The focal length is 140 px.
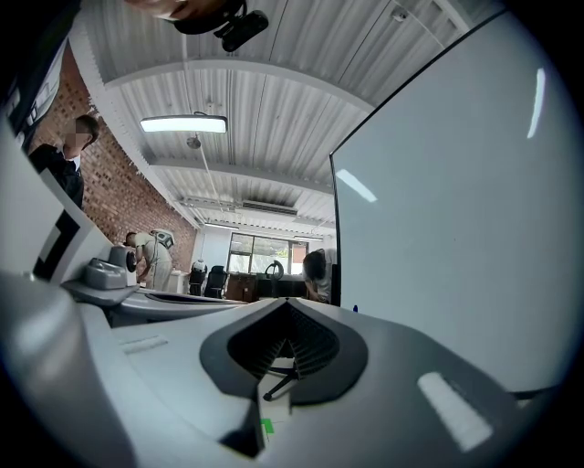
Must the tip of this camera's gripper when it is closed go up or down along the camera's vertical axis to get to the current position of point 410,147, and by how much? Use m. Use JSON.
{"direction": "up", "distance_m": 0.298}

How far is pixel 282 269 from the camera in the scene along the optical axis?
1206 millimetres

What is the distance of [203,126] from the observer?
1.154m

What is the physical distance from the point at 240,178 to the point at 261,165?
25.61 inches

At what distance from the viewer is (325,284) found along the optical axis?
4.248ft

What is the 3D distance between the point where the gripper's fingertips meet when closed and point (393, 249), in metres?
0.353

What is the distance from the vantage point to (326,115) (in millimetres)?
1414

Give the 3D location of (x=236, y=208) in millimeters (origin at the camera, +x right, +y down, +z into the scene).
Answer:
(-1357, -571, 3281)

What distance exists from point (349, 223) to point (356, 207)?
66 mm

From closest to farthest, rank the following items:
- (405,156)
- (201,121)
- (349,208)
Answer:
(405,156) → (349,208) → (201,121)

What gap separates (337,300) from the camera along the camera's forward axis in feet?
1.515

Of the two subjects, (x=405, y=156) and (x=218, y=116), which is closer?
(x=405, y=156)

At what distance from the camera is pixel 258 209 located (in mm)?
3286

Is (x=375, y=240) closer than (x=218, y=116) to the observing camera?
Yes

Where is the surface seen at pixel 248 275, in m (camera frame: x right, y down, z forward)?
(-0.509, 0.522, 1.567)

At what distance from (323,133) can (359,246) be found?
1.911m

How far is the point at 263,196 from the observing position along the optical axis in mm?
3349

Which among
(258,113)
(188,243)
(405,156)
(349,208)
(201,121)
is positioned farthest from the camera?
(188,243)

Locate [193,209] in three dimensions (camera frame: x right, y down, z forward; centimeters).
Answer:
(-309.7, -70.0, 383.9)

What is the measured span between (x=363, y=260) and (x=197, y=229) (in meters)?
5.105

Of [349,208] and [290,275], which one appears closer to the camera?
[349,208]

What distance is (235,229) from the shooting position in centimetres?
440.4

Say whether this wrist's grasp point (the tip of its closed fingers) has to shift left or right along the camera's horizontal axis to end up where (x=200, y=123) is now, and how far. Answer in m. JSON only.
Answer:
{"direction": "left", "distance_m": 0.982}

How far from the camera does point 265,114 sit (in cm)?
143.9

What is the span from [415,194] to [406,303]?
0.901ft

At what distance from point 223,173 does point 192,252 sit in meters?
3.632

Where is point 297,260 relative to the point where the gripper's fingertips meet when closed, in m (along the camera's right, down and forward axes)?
(0.236, 0.959, 4.613)
